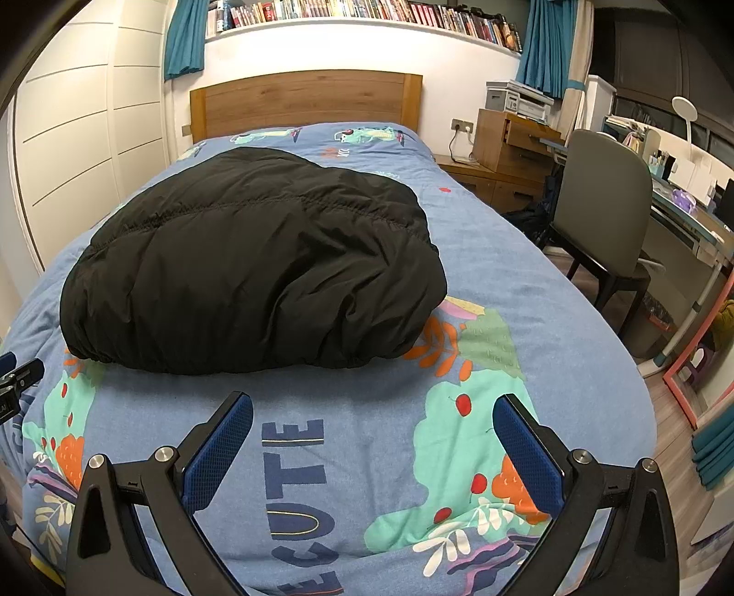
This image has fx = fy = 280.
Q1. Compared with the spot at pixel 310,325, is the spot at pixel 498,278 closer to the camera?
A1. No.

Q2. Find the grey chair and give the pixel.
A2. 601,201

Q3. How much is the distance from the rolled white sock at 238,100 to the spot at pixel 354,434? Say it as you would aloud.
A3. No rolled white sock in this image.

Q4. Next: the jacket at 257,271 or the spot at pixel 599,398, which is closer to the camera?
A4. The jacket at 257,271.

Q5. Depth to the spot at pixel 325,226, please. Say it as you would aloud.
A5. Twenty-four centimetres.

